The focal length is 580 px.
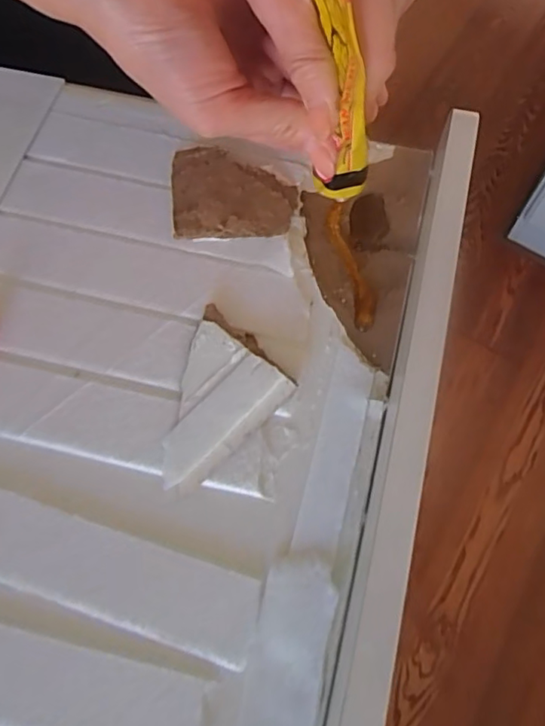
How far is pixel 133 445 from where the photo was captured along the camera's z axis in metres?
0.25

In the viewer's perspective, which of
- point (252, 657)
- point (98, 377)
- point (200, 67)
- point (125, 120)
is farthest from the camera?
point (125, 120)

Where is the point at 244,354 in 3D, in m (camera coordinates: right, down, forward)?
(-0.011, -0.007, 0.250)

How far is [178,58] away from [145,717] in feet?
0.76

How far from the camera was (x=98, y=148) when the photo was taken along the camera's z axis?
0.29 metres

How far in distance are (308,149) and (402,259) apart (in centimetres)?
7.0

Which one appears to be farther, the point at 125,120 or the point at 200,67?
the point at 125,120

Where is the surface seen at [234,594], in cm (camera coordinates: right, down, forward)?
(-1.2, 8.2, 23.6)

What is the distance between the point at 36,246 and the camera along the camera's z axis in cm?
27.9

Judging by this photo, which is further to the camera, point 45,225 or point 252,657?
point 45,225

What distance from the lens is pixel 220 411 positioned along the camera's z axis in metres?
0.25

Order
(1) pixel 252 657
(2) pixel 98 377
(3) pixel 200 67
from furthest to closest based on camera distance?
1. (2) pixel 98 377
2. (1) pixel 252 657
3. (3) pixel 200 67

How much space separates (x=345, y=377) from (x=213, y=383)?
5.6 cm

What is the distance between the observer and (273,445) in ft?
0.81

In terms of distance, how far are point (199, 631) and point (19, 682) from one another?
63 mm

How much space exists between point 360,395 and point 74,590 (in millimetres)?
128

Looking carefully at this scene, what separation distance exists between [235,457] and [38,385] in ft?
0.29

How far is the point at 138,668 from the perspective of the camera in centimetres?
23.3

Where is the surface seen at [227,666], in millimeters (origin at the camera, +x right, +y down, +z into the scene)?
(-14, 103, 231)

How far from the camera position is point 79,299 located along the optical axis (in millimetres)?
270

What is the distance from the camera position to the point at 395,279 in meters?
0.26

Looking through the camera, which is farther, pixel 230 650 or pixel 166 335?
pixel 166 335

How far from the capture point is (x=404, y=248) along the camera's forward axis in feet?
0.88
